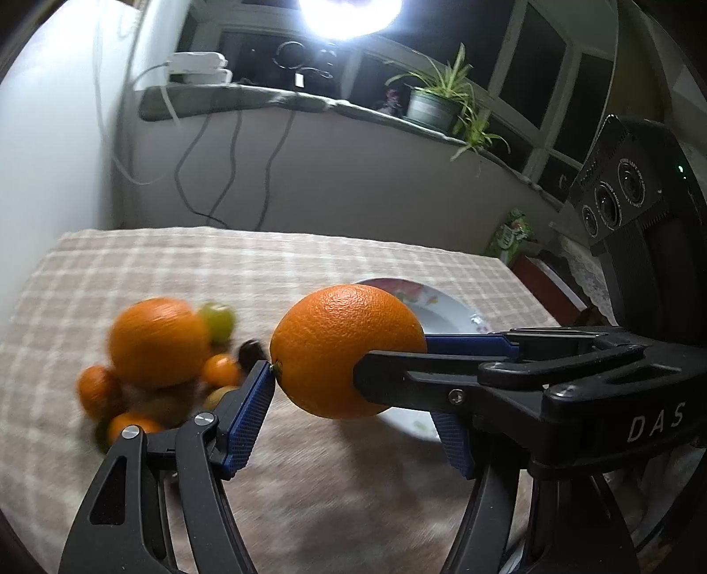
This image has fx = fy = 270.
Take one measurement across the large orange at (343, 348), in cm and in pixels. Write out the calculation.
Real span ≈ 6.1 cm
Opposite edges: (302, 408), (384, 291)
Span in the image = √((384 - 302)² + (408 - 291)²) = 143 px
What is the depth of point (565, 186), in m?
1.63
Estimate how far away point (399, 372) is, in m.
0.08
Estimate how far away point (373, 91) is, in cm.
107.7
